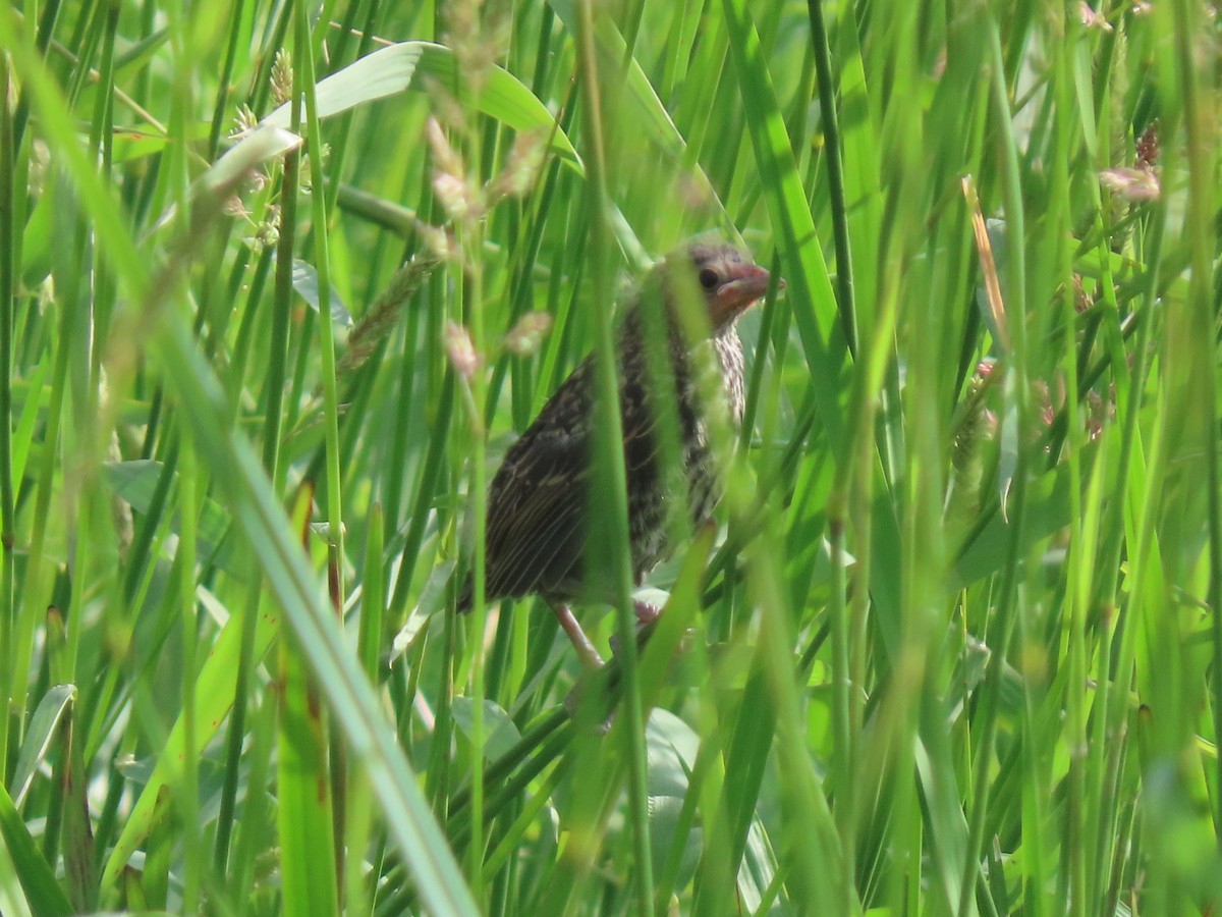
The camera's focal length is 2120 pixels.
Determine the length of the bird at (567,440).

It's 14.5cm long.

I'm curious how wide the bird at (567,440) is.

Looks like 6.3cm.

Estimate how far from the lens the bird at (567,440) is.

I'd estimate 68.7cm.

